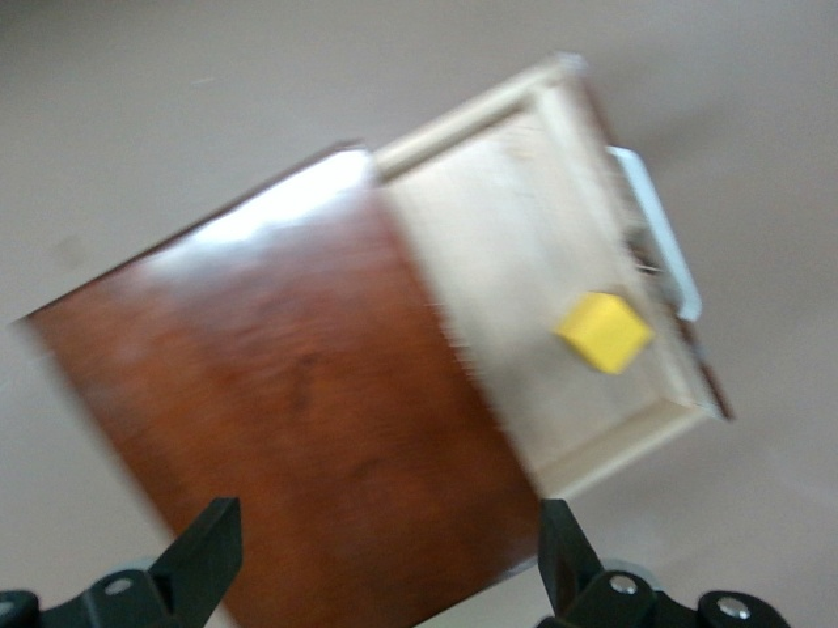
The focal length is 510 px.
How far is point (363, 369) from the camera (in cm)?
36.1
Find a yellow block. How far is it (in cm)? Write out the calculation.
Pixel: (600, 327)
Endpoints: (577, 305), (635, 357)
Span in pixels = √((635 − 577)² + (357 − 305)²) = 78 px
Real span ≈ 6.5 cm
Depth = focal length × real span ÷ span in pixels = 510 × 6.5 ÷ 78 = 42.5 cm
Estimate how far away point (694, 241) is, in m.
0.574
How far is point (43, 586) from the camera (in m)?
0.592
